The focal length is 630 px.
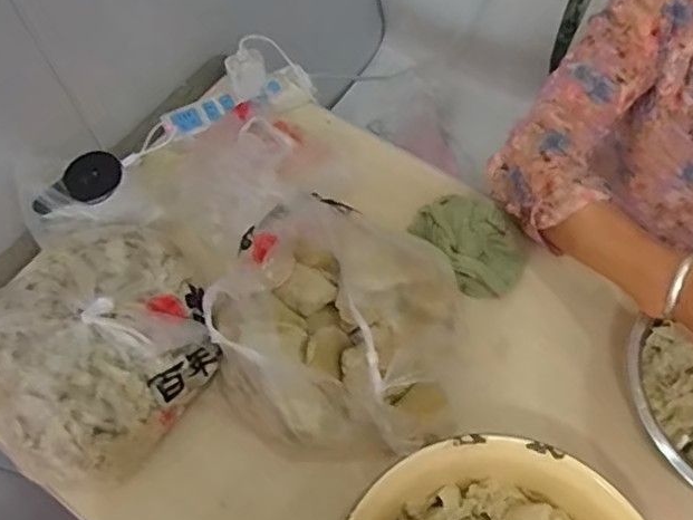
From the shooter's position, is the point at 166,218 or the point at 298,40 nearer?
the point at 166,218

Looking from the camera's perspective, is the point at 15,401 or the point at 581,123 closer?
the point at 15,401

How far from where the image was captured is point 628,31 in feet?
2.183

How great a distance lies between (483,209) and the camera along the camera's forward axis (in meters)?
0.702

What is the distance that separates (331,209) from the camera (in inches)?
25.63

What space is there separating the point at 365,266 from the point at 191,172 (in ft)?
0.830

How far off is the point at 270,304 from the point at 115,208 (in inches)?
8.25

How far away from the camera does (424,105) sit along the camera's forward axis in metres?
1.087

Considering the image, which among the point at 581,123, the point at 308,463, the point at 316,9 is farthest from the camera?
the point at 316,9

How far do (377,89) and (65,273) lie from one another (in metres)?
0.662

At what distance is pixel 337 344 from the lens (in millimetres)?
604

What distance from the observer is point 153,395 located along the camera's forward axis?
1.945 ft

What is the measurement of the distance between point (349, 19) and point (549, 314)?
0.746 m

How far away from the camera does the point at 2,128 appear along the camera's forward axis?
63.0cm

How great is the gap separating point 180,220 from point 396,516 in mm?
388

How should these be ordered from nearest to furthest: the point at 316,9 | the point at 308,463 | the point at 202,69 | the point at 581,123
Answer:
1. the point at 308,463
2. the point at 581,123
3. the point at 202,69
4. the point at 316,9

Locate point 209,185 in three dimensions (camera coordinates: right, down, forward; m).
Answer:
(-0.150, -0.081, 0.690)

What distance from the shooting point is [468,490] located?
1.884 feet

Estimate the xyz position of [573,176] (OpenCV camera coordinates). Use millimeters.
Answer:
(233, -86, 649)

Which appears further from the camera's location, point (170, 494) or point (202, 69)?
point (202, 69)

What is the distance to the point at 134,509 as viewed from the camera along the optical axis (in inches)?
23.80

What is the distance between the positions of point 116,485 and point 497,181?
1.669 feet

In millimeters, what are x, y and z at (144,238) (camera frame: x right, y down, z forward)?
(-204, -22, 641)
